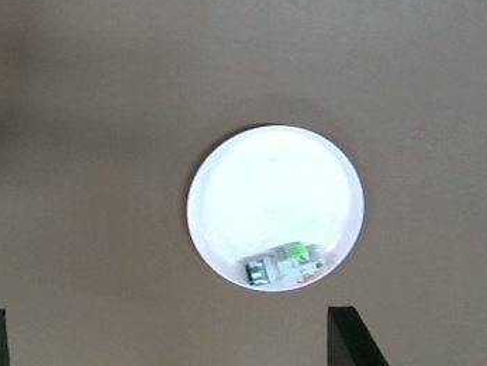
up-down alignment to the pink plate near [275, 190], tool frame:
6.4 cm down
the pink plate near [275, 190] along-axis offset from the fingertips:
41.5 cm
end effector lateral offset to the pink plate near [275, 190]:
9.2 cm right
